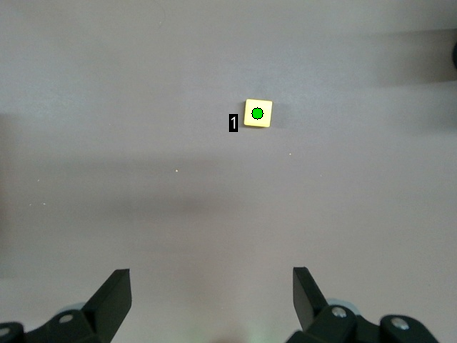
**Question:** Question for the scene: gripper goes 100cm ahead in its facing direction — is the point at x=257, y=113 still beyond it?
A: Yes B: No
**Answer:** B: No

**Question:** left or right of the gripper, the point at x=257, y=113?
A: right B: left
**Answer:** A: right

